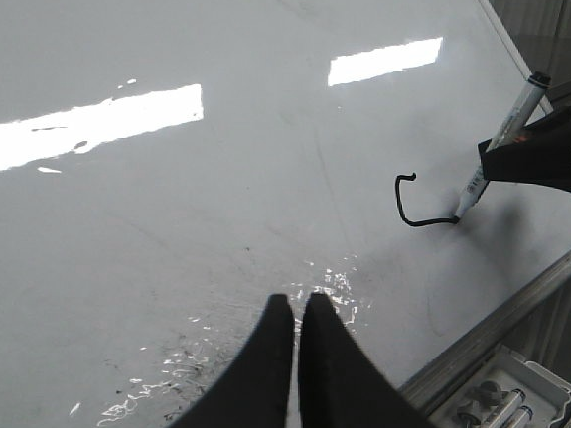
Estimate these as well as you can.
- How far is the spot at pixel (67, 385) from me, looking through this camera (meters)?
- 0.231 meters
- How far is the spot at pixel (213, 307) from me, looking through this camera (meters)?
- 0.281 meters
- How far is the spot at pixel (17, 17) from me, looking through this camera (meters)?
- 0.265 meters
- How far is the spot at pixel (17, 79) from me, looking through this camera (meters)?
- 0.260 meters
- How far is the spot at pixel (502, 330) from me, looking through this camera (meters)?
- 0.399 meters
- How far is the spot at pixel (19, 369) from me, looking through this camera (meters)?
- 0.223 meters
